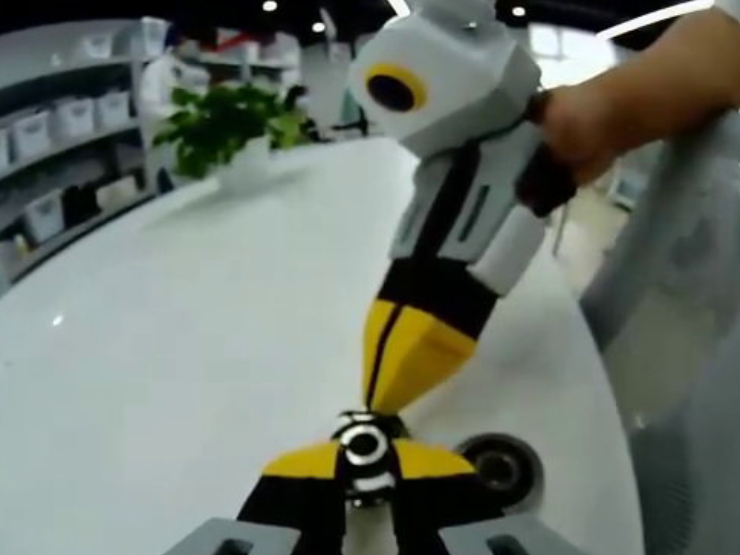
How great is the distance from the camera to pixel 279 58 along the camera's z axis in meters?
3.36

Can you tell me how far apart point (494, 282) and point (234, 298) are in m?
0.24

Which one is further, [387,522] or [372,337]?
[372,337]

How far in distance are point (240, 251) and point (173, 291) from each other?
101 millimetres

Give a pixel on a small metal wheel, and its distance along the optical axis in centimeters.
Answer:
(366, 450), 11.4 centimeters

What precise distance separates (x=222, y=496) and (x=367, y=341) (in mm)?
104

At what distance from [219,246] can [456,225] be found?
1.213 ft

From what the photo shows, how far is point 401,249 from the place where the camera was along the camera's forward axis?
0.16m

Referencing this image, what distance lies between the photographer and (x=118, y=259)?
1.471 feet

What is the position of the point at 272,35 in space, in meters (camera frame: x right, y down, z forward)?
(-1.179, -3.077, 3.142)

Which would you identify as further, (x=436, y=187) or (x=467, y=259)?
(x=436, y=187)

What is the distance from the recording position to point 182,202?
780 millimetres

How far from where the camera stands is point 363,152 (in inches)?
43.75

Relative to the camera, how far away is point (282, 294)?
27.4 centimetres

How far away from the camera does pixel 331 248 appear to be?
0.35m

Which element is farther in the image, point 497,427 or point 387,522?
point 497,427

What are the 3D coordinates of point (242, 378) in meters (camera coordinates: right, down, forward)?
(-0.080, 0.063, 0.187)

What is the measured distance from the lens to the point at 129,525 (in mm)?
90
